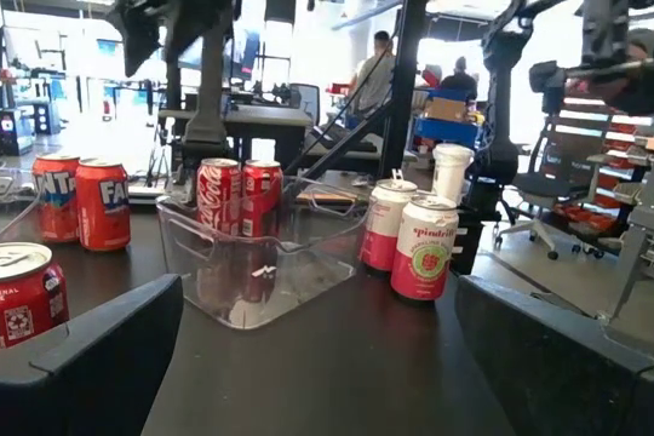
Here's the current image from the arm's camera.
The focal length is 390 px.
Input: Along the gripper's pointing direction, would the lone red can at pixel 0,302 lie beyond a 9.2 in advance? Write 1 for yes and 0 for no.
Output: 0
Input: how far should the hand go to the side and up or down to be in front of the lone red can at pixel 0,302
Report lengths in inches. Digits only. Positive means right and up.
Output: -7.0, -2.5
